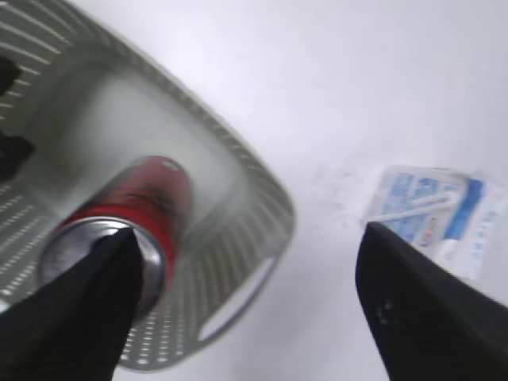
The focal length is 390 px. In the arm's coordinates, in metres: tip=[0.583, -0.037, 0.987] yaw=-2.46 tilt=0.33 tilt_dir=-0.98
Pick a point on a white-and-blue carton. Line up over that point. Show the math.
White-and-blue carton: at (432, 215)
Going straight down, the gripper lands at: (239, 184)
Error right in the picture ≈ 0.120 m
Error up in the picture ≈ -0.012 m
Picture right, in the arm's axes = (cos(yaw), sin(yaw)) = (cos(-2.46), sin(-2.46)) = (-0.777, -0.630)
Picture up, in the arm's axes = (-sin(yaw), cos(yaw)) = (0.630, -0.777)
Move = error right × picture right + error up × picture up = 0.120 × (-0.777, -0.630) + (-0.012) × (0.630, -0.777) = (-0.101, -0.066) m
Target = tip + move = (0.583, -0.037) + (-0.101, -0.066) = (0.482, -0.103) m
Distance to move = √((-0.101)² + (-0.066)²) = 0.121 m
Lined up to begin with (within 0.02 m)? 0.121 ≥ 0.02, so no
